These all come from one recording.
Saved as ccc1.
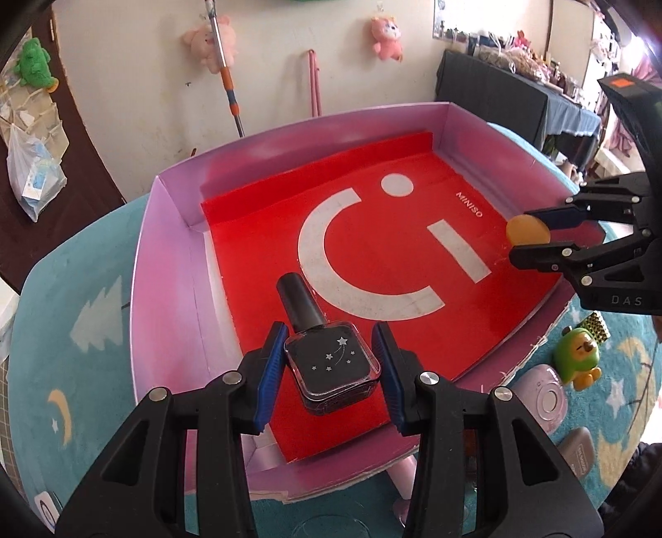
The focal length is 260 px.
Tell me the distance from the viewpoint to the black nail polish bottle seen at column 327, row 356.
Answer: 9.8 centimeters
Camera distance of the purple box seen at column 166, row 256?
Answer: 15.3 centimeters
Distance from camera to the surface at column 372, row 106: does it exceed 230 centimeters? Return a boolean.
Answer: False
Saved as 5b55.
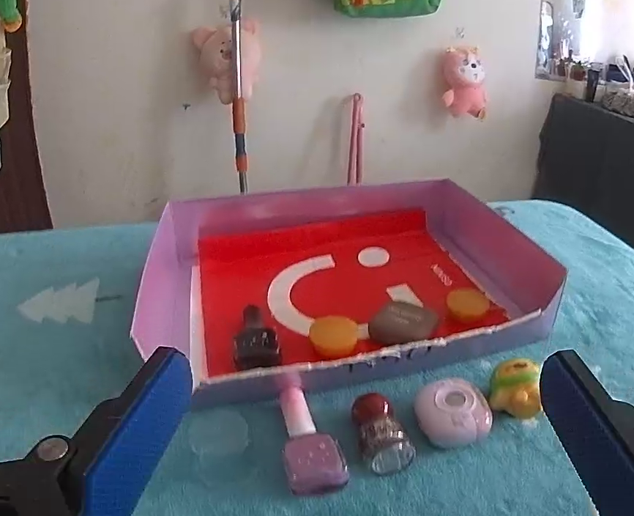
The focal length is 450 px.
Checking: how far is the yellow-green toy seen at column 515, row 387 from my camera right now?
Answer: 26.1 centimeters
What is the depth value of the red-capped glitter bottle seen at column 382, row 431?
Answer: 24.5 centimeters
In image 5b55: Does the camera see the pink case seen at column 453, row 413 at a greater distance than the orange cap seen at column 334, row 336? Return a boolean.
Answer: False
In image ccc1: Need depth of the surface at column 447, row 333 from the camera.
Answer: 14.9 centimeters
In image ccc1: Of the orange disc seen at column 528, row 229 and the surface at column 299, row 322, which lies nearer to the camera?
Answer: The surface at column 299, row 322
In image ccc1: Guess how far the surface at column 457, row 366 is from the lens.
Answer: 13.6 centimeters
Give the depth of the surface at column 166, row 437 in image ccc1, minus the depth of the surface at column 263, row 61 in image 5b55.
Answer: -121.4 centimeters
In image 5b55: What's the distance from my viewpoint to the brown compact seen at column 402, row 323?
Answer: 34.2 centimeters
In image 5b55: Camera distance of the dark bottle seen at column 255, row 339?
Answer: 32.3 centimeters
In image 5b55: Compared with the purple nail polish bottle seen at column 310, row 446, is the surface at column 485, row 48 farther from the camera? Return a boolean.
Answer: True
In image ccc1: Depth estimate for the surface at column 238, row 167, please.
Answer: 19.6 centimeters
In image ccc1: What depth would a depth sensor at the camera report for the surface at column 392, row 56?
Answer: 86.1 centimeters
